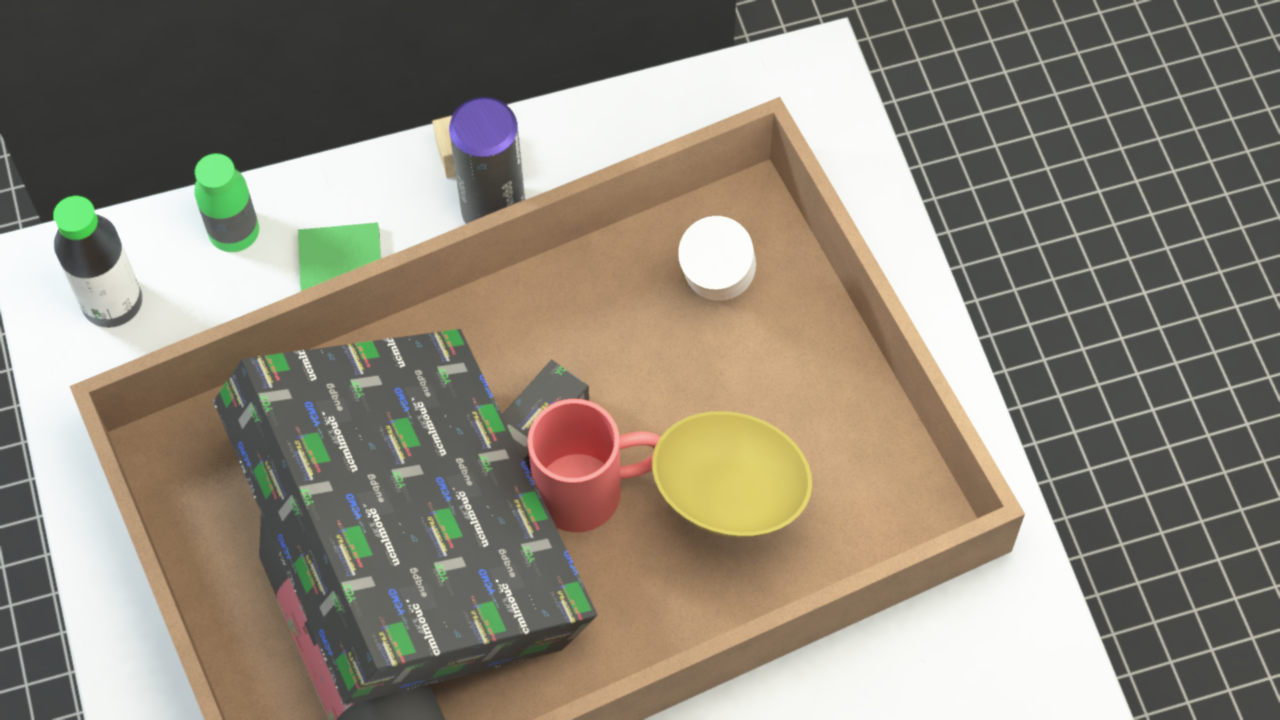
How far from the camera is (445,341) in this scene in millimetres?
1823

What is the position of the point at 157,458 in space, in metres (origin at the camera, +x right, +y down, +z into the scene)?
(-0.374, 0.076, 1.859)

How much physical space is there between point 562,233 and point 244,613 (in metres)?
0.395

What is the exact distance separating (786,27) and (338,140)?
569mm

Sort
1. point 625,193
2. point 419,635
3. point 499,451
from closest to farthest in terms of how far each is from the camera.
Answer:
point 419,635, point 499,451, point 625,193

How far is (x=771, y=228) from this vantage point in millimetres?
1947

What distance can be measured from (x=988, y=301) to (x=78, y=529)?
1146mm

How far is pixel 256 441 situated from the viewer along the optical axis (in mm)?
1714

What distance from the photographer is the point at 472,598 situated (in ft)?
5.577

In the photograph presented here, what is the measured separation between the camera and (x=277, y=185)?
6.467 feet

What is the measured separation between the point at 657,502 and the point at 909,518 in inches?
7.60

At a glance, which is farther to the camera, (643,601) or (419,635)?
(643,601)

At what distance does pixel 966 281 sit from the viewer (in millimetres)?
2634

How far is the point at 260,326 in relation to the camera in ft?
6.024

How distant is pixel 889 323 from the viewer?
72.64 inches

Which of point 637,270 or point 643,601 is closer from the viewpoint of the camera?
point 643,601

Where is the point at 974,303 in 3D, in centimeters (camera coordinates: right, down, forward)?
(36.6, -6.2, 262.2)
